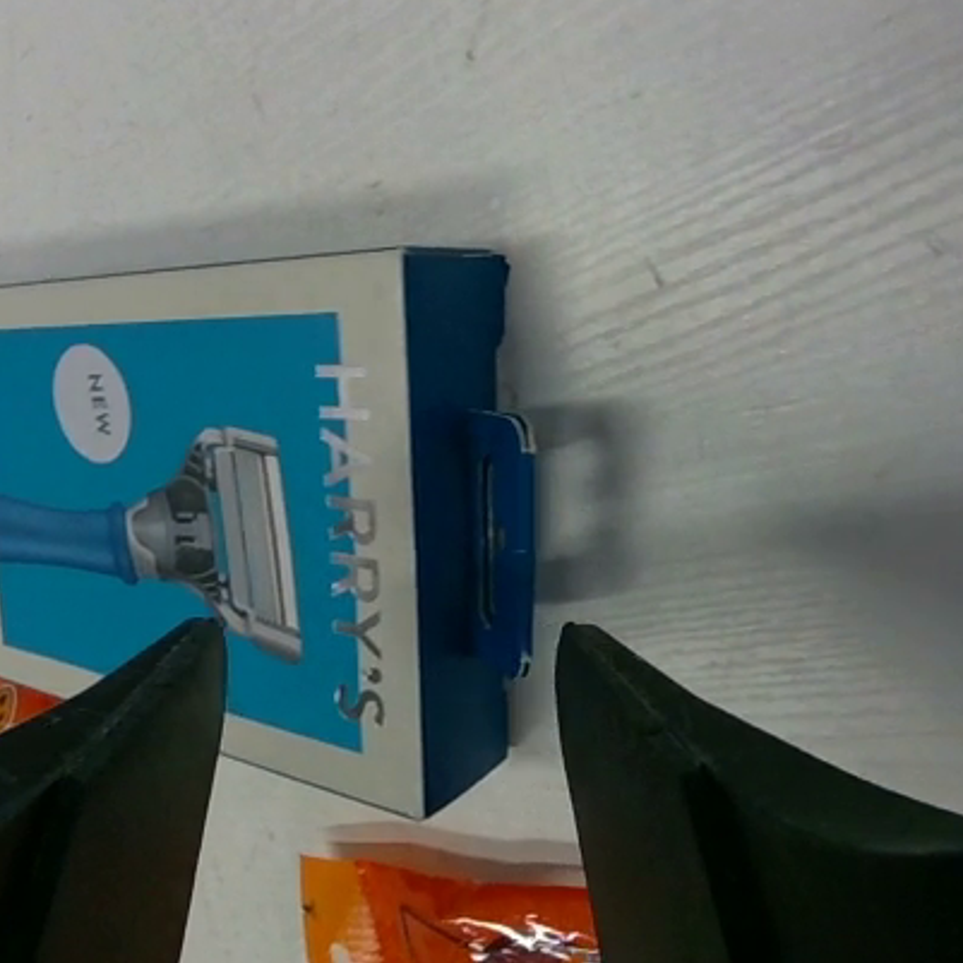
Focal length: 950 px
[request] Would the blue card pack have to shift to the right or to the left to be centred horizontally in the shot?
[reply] right
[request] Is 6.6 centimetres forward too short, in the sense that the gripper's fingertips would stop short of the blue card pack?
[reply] No.
